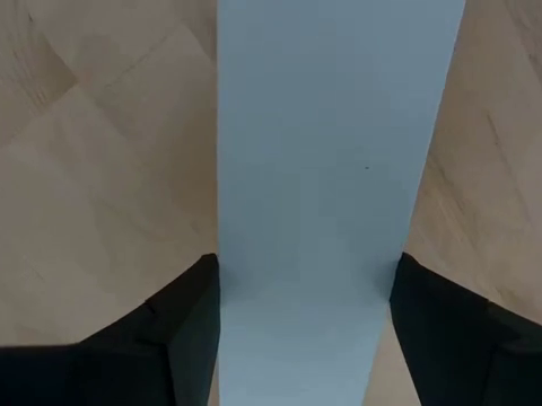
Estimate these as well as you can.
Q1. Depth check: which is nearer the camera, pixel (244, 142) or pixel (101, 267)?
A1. I'd say pixel (244, 142).

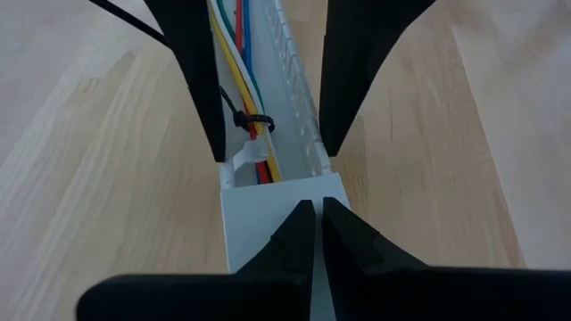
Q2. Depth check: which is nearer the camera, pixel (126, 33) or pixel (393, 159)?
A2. I'd say pixel (393, 159).

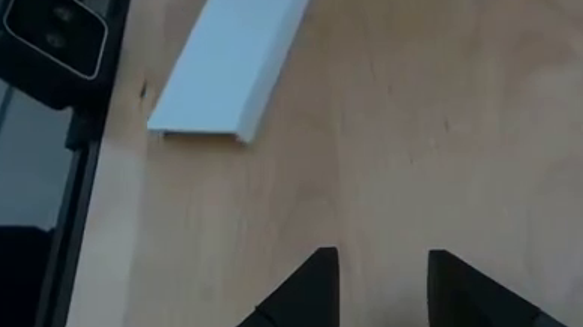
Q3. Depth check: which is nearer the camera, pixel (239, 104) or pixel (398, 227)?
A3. I'd say pixel (398, 227).

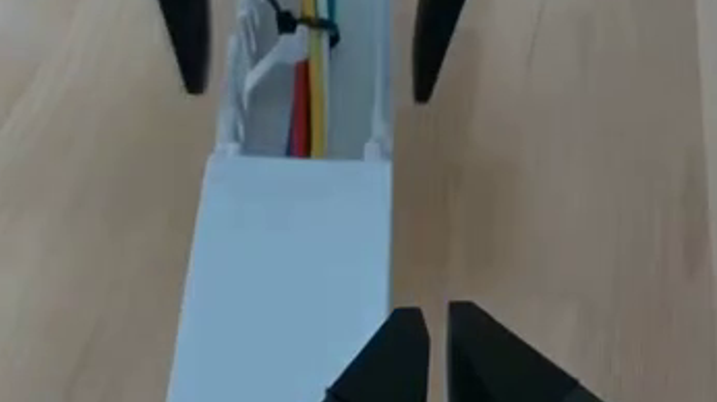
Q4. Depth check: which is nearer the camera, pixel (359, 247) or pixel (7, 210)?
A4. I'd say pixel (359, 247).

